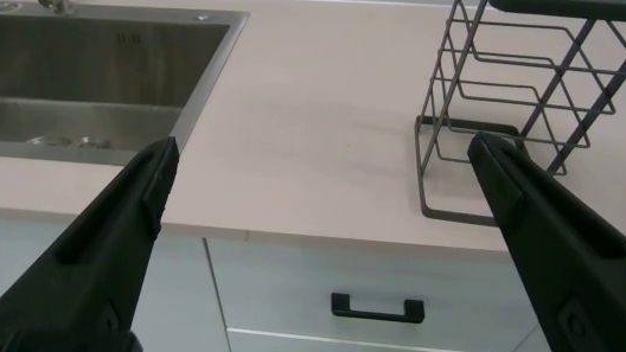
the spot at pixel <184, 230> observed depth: 12.6 inches.
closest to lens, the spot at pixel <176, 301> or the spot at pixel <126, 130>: The spot at pixel <176, 301>.
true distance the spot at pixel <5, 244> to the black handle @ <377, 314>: 15.4 inches.
